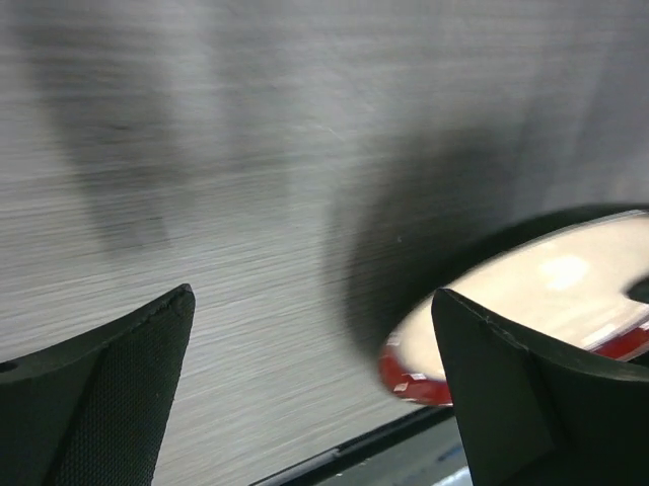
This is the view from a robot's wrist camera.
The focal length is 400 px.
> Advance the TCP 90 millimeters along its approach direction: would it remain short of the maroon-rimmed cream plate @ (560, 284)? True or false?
false
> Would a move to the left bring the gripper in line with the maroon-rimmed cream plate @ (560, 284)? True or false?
false
